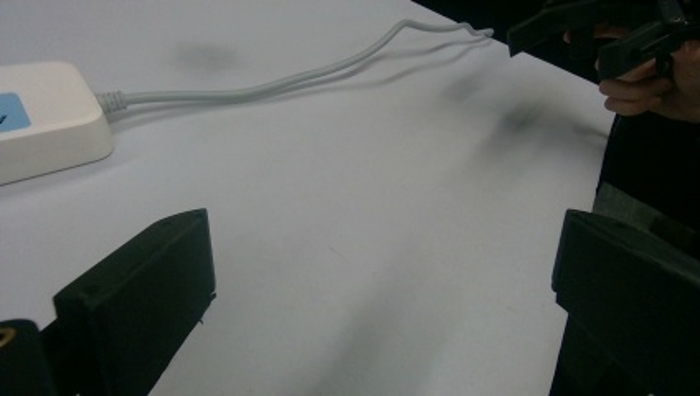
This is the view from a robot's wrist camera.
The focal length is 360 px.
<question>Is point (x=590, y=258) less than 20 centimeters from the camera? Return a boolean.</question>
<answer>True</answer>
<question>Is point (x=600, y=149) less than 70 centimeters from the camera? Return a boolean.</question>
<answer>True</answer>
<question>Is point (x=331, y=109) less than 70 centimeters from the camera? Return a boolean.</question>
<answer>True</answer>
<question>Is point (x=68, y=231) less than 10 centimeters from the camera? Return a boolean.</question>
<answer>False</answer>
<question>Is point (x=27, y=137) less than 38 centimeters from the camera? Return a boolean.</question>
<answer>True</answer>
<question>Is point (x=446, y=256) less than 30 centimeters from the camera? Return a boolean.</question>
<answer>True</answer>
